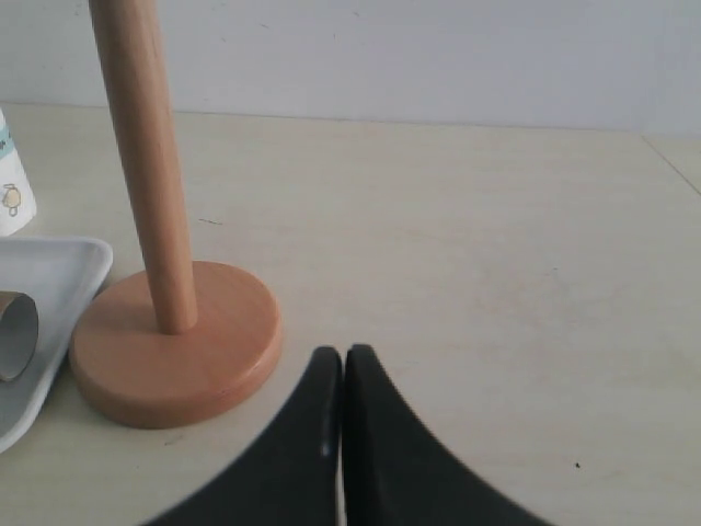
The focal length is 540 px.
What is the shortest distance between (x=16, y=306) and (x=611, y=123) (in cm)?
63.7

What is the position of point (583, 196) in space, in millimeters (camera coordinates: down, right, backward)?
(-43, 231, -536)

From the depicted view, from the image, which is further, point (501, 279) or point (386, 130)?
point (386, 130)

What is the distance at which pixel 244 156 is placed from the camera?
0.580 m

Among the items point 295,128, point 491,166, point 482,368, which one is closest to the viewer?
point 482,368

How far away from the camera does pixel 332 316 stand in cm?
38.4

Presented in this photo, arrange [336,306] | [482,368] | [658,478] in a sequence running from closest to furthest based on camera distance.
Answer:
[658,478], [482,368], [336,306]

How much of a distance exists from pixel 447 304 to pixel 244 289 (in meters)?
0.147

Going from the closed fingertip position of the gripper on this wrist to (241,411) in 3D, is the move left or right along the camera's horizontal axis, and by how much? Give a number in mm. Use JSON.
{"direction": "left", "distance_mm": 62}

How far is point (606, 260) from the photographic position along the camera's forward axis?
45.0cm

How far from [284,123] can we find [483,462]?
1.550ft

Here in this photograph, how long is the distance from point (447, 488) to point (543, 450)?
268mm

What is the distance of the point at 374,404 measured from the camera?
0.296ft

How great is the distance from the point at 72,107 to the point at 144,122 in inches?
19.24

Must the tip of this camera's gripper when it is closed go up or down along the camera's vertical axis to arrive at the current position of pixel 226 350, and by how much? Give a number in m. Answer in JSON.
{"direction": "down", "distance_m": 0.035}

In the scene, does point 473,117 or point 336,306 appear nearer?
point 336,306

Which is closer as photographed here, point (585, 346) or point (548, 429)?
point (548, 429)

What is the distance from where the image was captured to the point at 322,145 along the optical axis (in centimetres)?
60.9

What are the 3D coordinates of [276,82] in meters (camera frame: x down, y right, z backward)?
(-0.188, -0.086, -0.646)

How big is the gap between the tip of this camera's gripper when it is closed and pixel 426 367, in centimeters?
23.8

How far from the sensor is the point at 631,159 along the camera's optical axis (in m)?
0.606

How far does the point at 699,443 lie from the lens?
0.309 m

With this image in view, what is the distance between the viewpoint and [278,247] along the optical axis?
0.448 meters

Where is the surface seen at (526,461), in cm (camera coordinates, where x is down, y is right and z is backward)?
(12.0, 9.6, -29.6)

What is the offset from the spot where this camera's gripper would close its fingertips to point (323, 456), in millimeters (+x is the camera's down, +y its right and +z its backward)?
(-2, -3, 46)

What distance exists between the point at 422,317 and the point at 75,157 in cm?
40.5

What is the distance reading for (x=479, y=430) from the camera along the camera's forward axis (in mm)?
311
